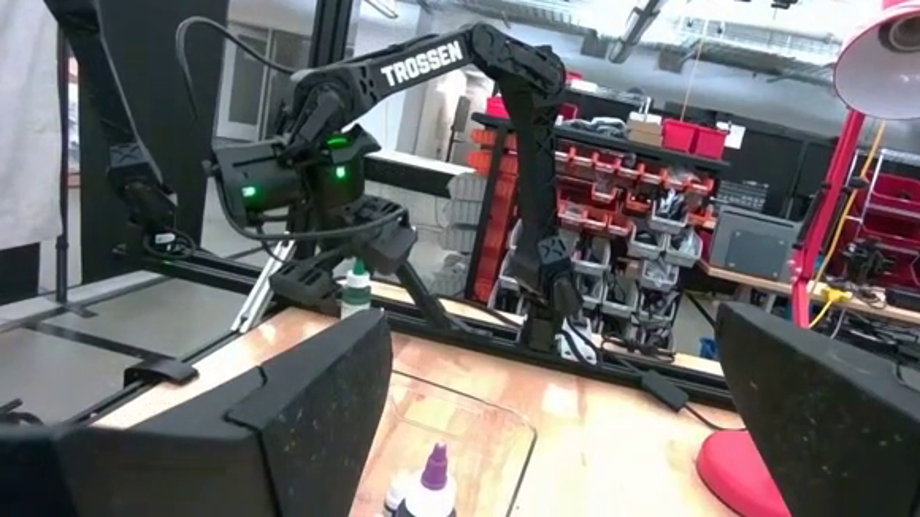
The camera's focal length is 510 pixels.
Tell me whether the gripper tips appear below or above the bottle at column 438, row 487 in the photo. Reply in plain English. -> The gripper tips appear above the bottle at column 438, row 487 in the photo.
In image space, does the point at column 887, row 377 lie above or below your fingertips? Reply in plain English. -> In the image, the point at column 887, row 377 is below the fingertips.
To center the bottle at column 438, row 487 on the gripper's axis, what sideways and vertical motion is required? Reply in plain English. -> To face the bottle at column 438, row 487 head-on, the hand should translate 0.049 m to the left and 0.174 m down.
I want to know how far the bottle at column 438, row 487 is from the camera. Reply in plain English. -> The camera is separated from the bottle at column 438, row 487 by 0.281 m.
